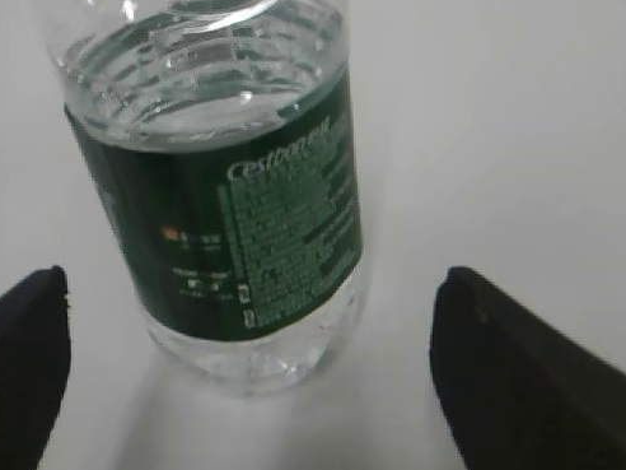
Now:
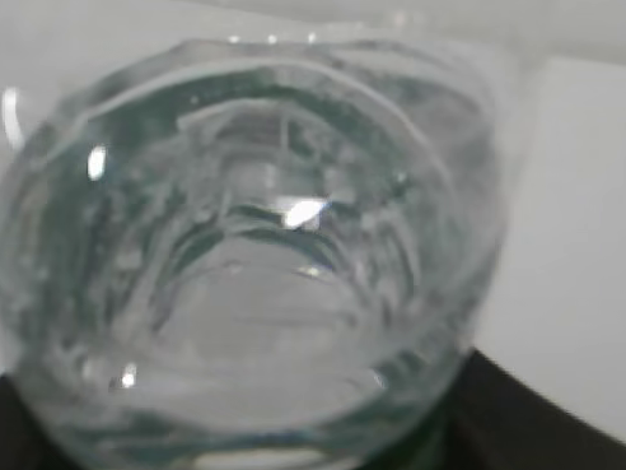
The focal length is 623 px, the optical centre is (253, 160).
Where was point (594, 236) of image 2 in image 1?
[485, 98]
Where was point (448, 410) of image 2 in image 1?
on the gripper
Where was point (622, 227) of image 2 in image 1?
[511, 86]
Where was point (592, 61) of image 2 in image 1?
out of view
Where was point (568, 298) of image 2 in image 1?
[462, 155]
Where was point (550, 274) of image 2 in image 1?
[445, 137]
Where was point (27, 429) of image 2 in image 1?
on the gripper
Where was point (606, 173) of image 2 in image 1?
[494, 42]
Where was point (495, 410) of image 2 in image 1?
on the gripper
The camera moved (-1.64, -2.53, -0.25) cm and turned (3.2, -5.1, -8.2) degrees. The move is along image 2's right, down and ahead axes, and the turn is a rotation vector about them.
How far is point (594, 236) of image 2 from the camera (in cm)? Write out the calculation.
Match in image 1: (485, 98)
Lens distortion: small
Corrected for the turn = (485, 98) rotated by (-3.2, 5.1, 8.2) degrees = (554, 170)
Shift in y = 170 - 236 = -66 px
Pixels from centre = 170 - 160 = 10 px
Depth = (focal length · move down - pixels from centre · move ahead) / shift = (623 · (-2.53) - 10 · (-0.25)) / (-66) = (-1576.19 - (-2.5)) / (-66) = -1573.69 / (-66) = 23.8 cm
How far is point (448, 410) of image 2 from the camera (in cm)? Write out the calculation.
Match in image 1: it moves with the camera, so can't triangulate
Depth by eye ≈ 7.4 cm
